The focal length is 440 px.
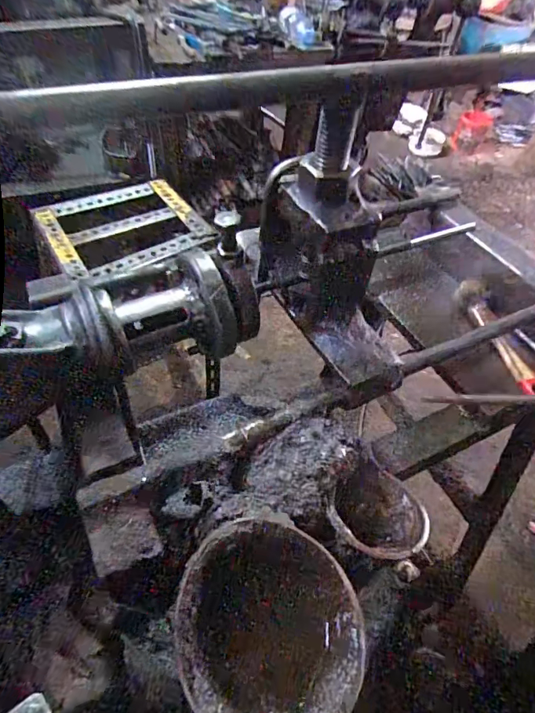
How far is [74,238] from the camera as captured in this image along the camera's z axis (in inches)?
28.51

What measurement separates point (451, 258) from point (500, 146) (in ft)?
7.189

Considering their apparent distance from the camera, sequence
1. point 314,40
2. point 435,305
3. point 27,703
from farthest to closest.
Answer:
point 314,40 → point 435,305 → point 27,703

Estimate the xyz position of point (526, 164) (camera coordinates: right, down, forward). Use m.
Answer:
(1.286, -0.951, 2.182)

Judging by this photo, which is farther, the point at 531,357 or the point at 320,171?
the point at 531,357

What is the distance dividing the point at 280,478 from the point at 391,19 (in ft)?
4.768

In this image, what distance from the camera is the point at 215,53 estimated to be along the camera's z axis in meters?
1.140

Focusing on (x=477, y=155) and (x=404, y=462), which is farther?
(x=477, y=155)

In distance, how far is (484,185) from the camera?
2102mm

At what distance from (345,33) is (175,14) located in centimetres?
48.3

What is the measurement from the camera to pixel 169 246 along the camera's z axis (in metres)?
0.706

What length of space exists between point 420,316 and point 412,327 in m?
0.018

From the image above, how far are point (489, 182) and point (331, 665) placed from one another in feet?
7.683

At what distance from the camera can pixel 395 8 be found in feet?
4.113

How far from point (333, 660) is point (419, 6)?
1618 millimetres

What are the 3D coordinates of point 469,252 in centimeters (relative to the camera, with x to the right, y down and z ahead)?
(24.6, -12.6, 53.5)

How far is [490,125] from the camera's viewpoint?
2.334 m

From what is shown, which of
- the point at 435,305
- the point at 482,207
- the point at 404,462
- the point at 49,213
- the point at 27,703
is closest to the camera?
the point at 27,703

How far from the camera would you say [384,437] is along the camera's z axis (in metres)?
0.461

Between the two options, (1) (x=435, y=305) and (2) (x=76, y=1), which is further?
(2) (x=76, y=1)

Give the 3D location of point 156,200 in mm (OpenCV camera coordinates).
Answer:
(-214, -301, 847)

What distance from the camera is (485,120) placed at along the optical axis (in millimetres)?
2357

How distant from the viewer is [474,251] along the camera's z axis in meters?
0.534
